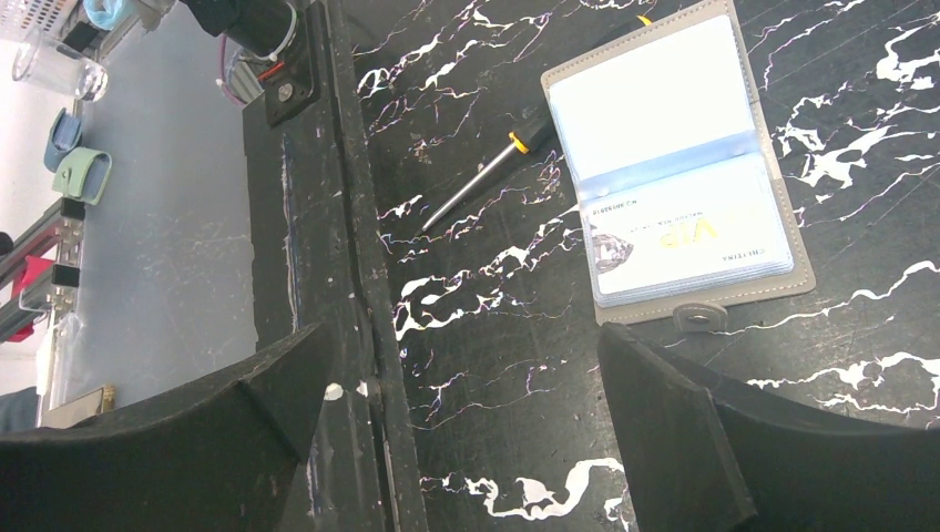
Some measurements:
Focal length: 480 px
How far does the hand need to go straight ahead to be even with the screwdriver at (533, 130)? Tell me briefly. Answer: Approx. 17.9 cm.
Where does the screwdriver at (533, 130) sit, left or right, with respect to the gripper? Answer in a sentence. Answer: That's right.
